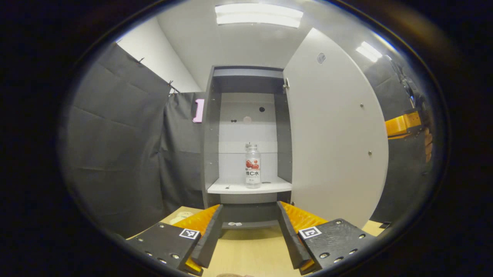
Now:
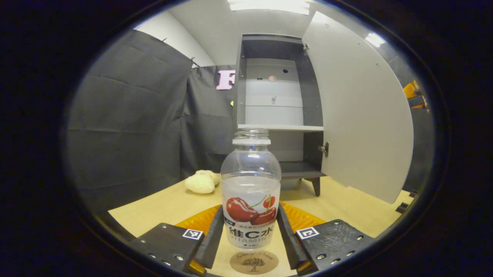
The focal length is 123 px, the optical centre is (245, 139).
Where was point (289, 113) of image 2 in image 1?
[263, 161]
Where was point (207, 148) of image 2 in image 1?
[185, 185]
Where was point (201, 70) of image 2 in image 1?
[179, 98]
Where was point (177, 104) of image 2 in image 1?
[154, 138]
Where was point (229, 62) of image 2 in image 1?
hidden
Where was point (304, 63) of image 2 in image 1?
[283, 101]
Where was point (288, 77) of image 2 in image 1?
[264, 117]
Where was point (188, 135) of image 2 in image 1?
[167, 170]
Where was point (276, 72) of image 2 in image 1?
[252, 111]
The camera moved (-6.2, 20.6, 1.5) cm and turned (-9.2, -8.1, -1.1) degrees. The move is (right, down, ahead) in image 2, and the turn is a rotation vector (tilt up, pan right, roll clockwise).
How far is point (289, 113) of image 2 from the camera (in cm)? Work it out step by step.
In image 1: (263, 161)
Lens distortion: too large to triangulate
Depth ≈ 71.5 cm
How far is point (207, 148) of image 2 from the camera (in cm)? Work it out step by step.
In image 1: (185, 185)
Lens distortion: too large to triangulate
Depth ≈ 108.1 cm
